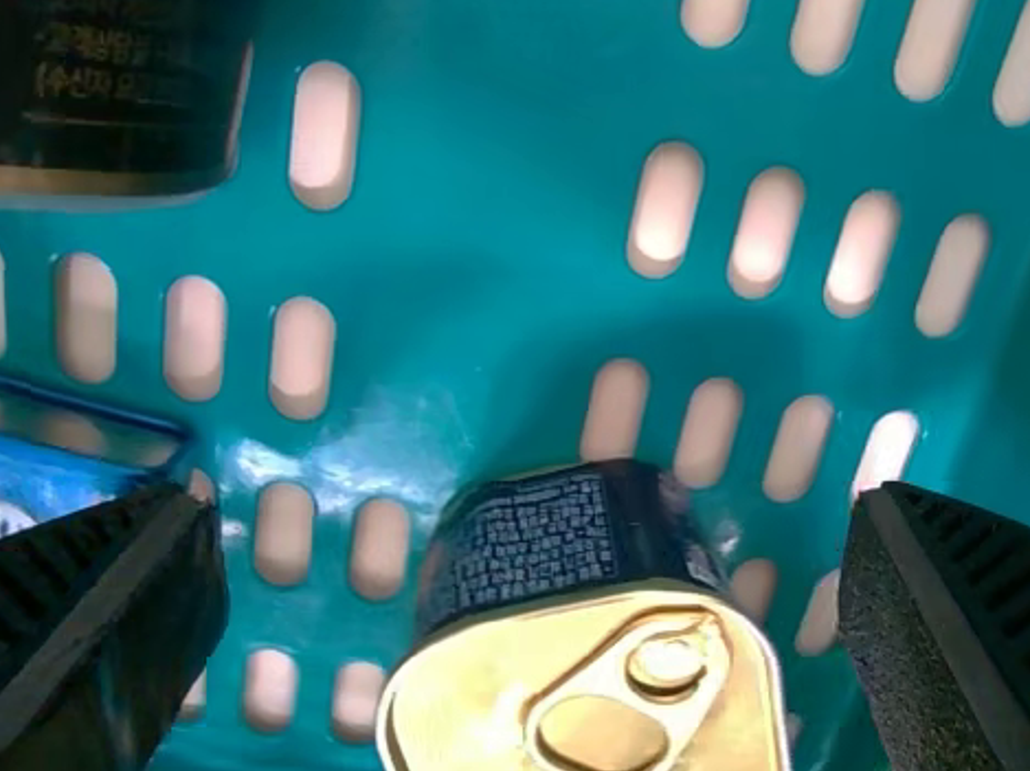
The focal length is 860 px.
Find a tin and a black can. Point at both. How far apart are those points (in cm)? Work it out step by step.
Tin: at (585, 752), depth ~ 12.4 cm
Black can: at (73, 51), depth ~ 8.0 cm
Gap across the image ~ 9.5 cm
Depth gap = 12.4 - 8.0 = 4.4 cm
Distance = sqrt(gap across the image**2 + depth gap**2) = sqrt(9.5**2 + 4.4**2) = 10.5 cm
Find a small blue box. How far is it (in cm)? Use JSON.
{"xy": [5, 455], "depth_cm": 13.0}
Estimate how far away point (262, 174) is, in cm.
13.6
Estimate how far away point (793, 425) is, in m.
0.161
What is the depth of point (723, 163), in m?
0.142
